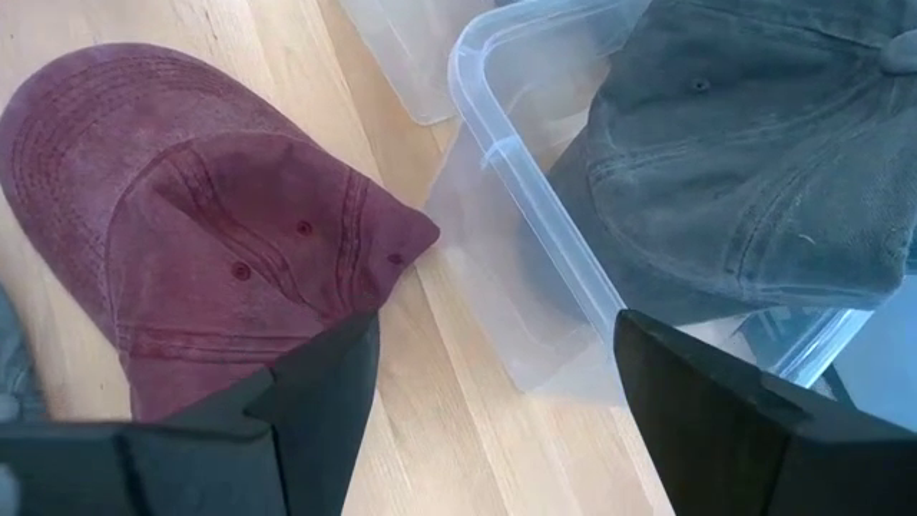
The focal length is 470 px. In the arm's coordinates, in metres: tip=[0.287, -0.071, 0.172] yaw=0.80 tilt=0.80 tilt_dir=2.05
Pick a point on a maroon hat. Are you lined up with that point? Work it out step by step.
Maroon hat: at (218, 238)
Going straight down, the gripper lands at: (381, 405)
Offset right in the picture ≈ -0.088 m
Offset up in the picture ≈ 0.064 m
Picture right, in the arm's axes = (cos(yaw), sin(yaw)) = (cos(0.80), sin(0.80)) = (0.697, 0.717)
Picture up, in the arm's axes = (-sin(yaw), cos(yaw)) = (-0.717, 0.697)
Move = offset right × picture right + offset up × picture up = -0.088 × (0.697, 0.717) + 0.064 × (-0.717, 0.697) = (-0.107, -0.018) m
Goal = tip + move = (0.287, -0.071) + (-0.107, -0.018) = (0.180, -0.089) m
Distance to move = √((-0.107)² + (-0.018)²) = 0.109 m
Lined up (within 0.02 m)? 0.109 ≥ 0.02, so no
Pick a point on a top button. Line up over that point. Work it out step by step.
Top button: at (893, 50)
Going straight down, the gripper lands at: (381, 405)
Offset right in the picture ≈ 0.143 m
Offset up in the picture ≈ 0.108 m
Picture right, in the arm's axes = (cos(yaw), sin(yaw)) = (cos(0.80), sin(0.80)) = (0.697, 0.717)
Picture up, in the arm's axes = (-sin(yaw), cos(yaw)) = (-0.717, 0.697)
Move = offset right × picture right + offset up × picture up = 0.143 × (0.697, 0.717) + 0.108 × (-0.717, 0.697) = (0.022, 0.178) m
Goal = tip + move = (0.287, -0.071) + (0.022, 0.178) = (0.309, 0.107) m
Distance to move = √(0.022² + 0.178²) = 0.179 m
Already lined up (within 0.02 m)? 0.179 ≥ 0.02, so no
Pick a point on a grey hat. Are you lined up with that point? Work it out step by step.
Grey hat: at (20, 394)
Going straight down, the gripper lands at: (381, 405)
Offset right in the picture ≈ -0.164 m
Offset up in the picture ≈ -0.002 m
Picture right, in the arm's axes = (cos(yaw), sin(yaw)) = (cos(0.80), sin(0.80)) = (0.697, 0.717)
Picture up, in the arm's axes = (-sin(yaw), cos(yaw)) = (-0.717, 0.697)
Move = offset right × picture right + offset up × picture up = -0.164 × (0.697, 0.717) + (-0.002) × (-0.717, 0.697) = (-0.113, -0.119) m
Goal = tip + move = (0.287, -0.071) + (-0.113, -0.119) = (0.174, -0.190) m
Distance to move = √((-0.113)² + (-0.119)²) = 0.164 m
Lined up (within 0.02 m)? 0.164 ≥ 0.02, so no
